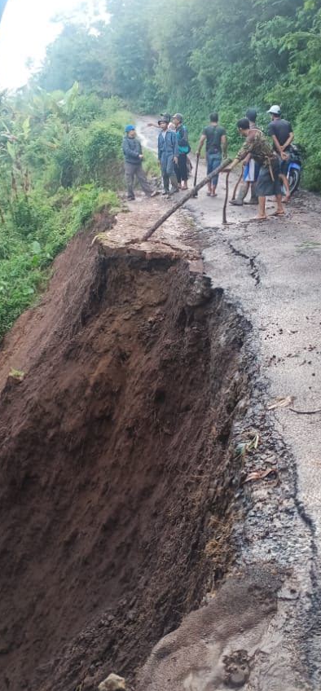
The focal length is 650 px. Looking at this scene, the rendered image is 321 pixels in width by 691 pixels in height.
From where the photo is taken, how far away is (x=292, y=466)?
3.78m

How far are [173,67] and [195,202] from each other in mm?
17617

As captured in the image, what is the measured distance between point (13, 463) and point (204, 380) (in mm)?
3152

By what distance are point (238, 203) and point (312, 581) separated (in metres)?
9.17

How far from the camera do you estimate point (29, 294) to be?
13412 mm

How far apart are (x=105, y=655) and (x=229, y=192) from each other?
10324 mm

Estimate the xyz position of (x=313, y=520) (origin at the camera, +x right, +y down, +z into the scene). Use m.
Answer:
(0.77, 0.88, 3.30)

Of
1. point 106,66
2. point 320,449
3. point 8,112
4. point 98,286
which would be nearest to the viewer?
point 320,449

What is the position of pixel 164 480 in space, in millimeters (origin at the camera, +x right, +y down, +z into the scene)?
(41, 1216, 5904)

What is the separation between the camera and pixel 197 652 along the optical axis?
2.81 metres

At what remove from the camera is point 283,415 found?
4.32 meters

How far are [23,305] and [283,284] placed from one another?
7.66 m

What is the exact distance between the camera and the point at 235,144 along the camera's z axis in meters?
18.4

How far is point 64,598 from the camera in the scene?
630 centimetres

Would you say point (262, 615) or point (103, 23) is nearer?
point (262, 615)

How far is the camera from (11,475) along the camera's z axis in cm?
810

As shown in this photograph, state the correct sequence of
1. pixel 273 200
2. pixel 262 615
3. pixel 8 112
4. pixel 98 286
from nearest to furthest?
pixel 262 615, pixel 98 286, pixel 273 200, pixel 8 112

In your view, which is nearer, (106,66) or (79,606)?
(79,606)

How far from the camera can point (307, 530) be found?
3245 millimetres

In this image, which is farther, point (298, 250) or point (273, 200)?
point (273, 200)

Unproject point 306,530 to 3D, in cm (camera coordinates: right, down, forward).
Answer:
(73, 92, 325)

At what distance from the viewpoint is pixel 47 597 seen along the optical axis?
6.68 m

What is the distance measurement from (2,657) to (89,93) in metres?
33.6
